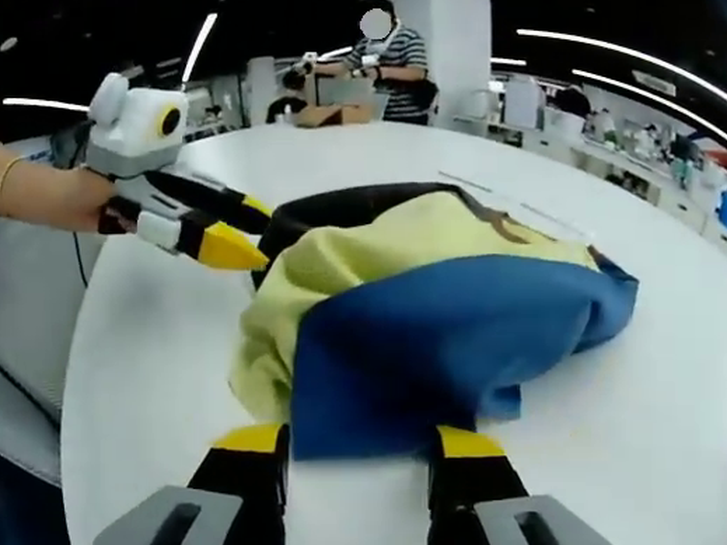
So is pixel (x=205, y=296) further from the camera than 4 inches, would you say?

yes

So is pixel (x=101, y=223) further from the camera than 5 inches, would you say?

yes

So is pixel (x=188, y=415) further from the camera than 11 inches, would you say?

no

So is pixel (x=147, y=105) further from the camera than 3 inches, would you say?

yes

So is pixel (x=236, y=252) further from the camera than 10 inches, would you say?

no

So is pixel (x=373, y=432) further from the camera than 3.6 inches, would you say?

yes

